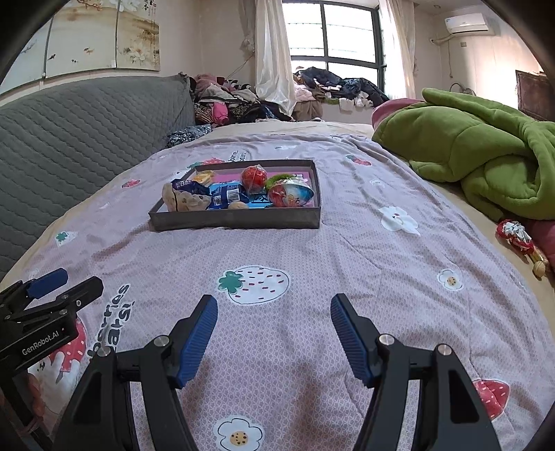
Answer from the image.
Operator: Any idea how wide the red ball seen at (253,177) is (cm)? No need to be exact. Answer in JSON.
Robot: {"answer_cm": 5}
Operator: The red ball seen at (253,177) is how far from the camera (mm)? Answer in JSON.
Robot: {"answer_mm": 368}
